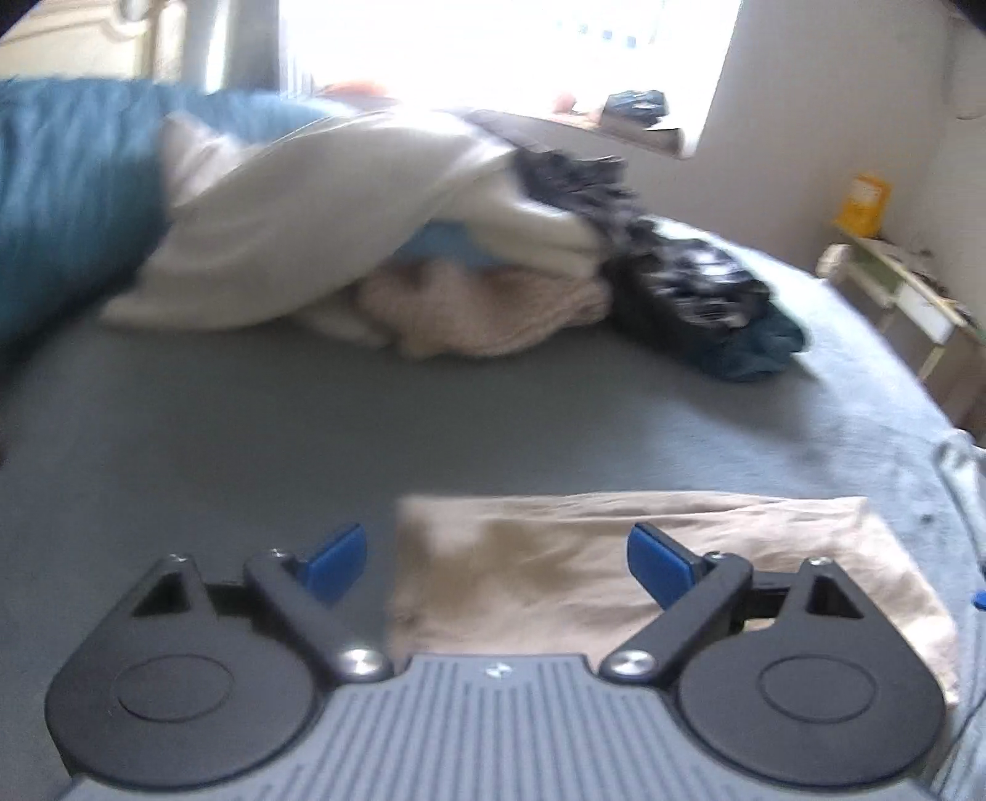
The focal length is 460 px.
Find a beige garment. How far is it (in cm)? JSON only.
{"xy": [439, 307], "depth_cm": 34.3}
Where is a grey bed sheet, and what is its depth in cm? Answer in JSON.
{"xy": [214, 446], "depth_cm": 25.5}
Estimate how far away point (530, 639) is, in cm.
19.6
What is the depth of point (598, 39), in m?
1.265
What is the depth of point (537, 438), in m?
0.301
